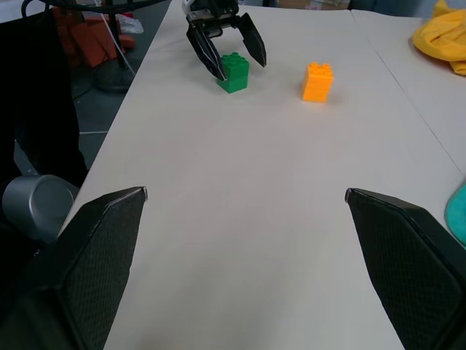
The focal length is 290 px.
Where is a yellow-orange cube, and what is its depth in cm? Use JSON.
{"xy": [317, 79], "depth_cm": 34.2}
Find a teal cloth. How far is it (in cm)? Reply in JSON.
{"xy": [455, 213], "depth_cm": 25.6}
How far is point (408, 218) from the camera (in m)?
0.069
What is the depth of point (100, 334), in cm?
6.5
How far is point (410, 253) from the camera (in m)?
0.067
